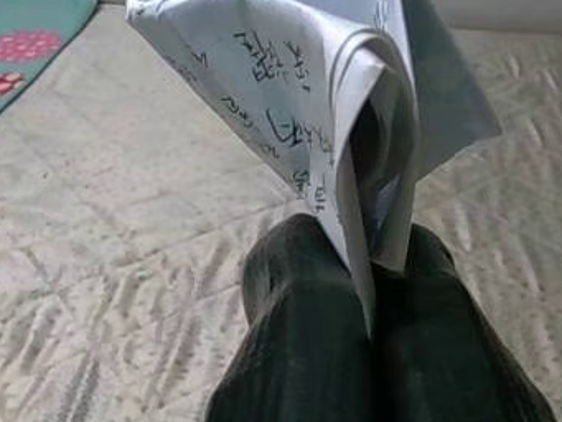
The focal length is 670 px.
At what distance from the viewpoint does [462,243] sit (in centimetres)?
73.2

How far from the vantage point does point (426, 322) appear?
0.07 meters

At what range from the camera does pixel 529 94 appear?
1.04 meters

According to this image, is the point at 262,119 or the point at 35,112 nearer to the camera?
the point at 262,119

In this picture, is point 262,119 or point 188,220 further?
point 188,220

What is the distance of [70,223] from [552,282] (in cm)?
52.9

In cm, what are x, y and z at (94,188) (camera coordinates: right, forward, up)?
(-22.5, 81.4, 2.6)

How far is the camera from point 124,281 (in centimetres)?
67.4

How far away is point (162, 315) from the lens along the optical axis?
634 mm

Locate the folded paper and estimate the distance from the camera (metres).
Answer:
[297,14], 0.084 metres

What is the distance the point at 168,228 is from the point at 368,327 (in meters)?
0.69

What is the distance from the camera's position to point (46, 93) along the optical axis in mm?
1022

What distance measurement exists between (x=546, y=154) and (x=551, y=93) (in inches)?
7.69

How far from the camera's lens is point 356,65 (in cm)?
6.9

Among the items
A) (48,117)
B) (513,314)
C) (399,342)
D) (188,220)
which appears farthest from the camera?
(48,117)

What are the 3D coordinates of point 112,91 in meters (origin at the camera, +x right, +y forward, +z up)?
(-0.256, 1.024, 0.182)

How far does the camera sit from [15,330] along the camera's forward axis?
0.62m

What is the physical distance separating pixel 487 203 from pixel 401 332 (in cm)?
76.8
